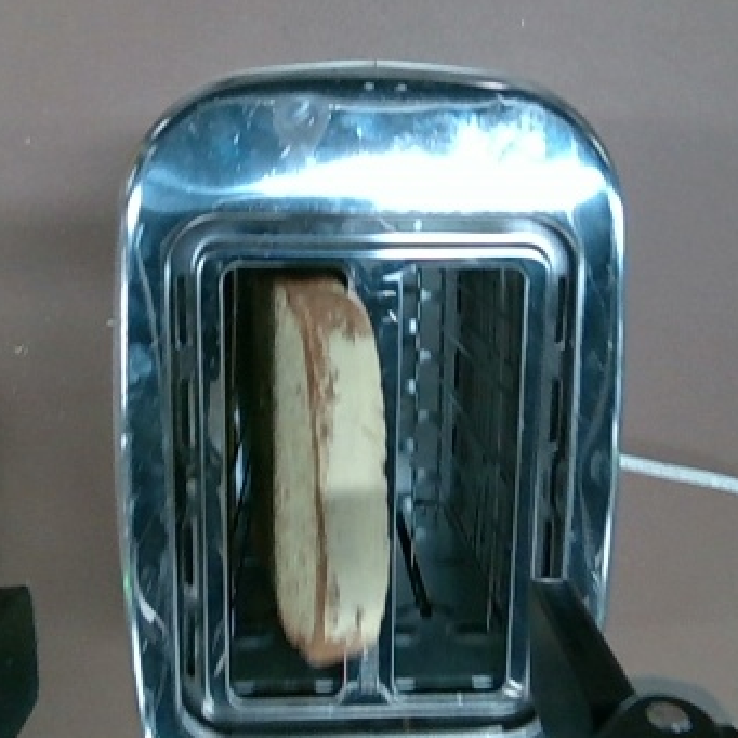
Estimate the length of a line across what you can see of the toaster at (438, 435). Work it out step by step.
Actual span ≈ 15.3 cm
Endpoints: (117, 433), (617, 437)
Span in the image = √((617 - 117)² + (437 - 433)²) = 500 px
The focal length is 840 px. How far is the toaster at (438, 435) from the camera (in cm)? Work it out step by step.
Depth = focal length × actual span / span in the image = 840 × 15.3 / 500 = 25.7 cm
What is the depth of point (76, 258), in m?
0.416
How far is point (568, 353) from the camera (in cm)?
25.4
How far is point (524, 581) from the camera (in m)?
0.275
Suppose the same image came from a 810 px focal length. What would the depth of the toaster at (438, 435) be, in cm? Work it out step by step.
Depth = focal length × actual span / span in the image = 810 × 15.3 / 500 = 24.8 cm
